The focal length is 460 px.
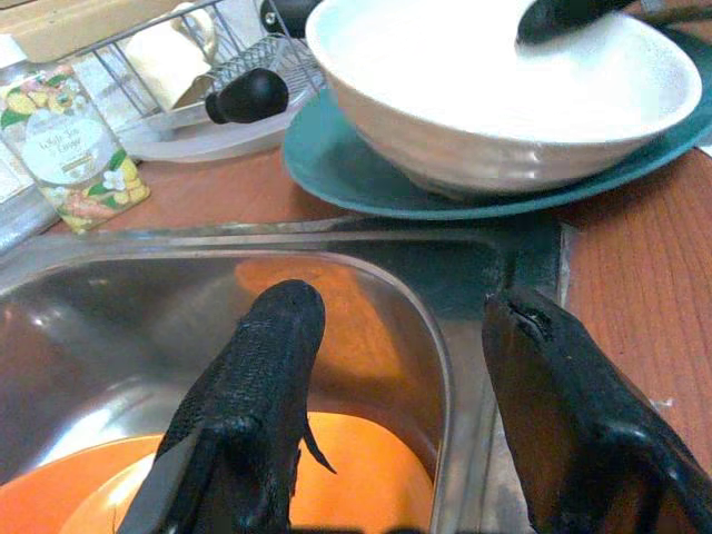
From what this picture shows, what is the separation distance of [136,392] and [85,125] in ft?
0.732

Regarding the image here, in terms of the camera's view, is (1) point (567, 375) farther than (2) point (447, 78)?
No

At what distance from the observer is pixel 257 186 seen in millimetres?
350

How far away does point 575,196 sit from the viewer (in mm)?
174

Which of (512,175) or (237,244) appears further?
(237,244)

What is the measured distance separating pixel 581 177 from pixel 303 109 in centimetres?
19.5

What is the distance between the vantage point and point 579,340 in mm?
73

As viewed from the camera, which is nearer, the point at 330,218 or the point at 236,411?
the point at 236,411

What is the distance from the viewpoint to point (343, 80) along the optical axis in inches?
6.29

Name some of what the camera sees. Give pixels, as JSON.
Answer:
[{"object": "teal plate", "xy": [366, 179]}]

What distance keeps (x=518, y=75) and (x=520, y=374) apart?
0.766ft

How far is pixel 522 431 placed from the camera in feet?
0.259

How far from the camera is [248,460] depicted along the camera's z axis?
6.0 centimetres

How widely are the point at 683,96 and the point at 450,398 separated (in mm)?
146

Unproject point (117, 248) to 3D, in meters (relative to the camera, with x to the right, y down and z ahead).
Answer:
(-0.178, -0.016, 0.326)

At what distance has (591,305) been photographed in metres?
0.172

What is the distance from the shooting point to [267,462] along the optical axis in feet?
0.201

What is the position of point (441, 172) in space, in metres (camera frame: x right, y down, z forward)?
(0.030, -0.037, 0.169)
